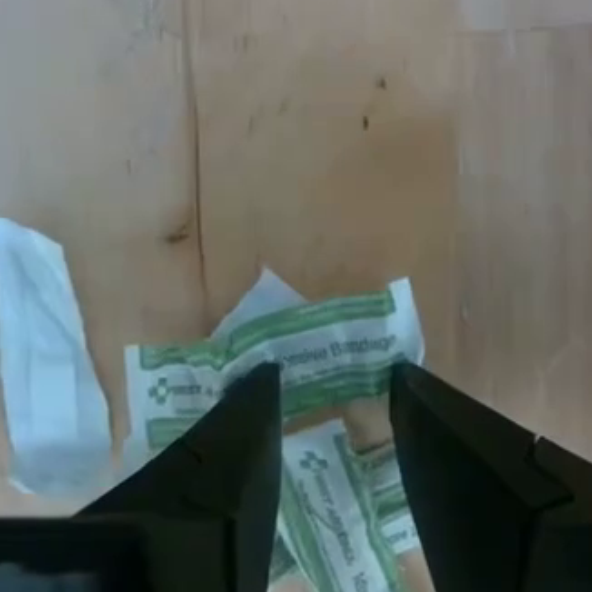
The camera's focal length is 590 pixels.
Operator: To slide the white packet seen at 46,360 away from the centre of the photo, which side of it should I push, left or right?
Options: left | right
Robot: right
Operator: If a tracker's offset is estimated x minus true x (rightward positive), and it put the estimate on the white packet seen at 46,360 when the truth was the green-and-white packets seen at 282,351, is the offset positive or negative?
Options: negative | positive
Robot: negative
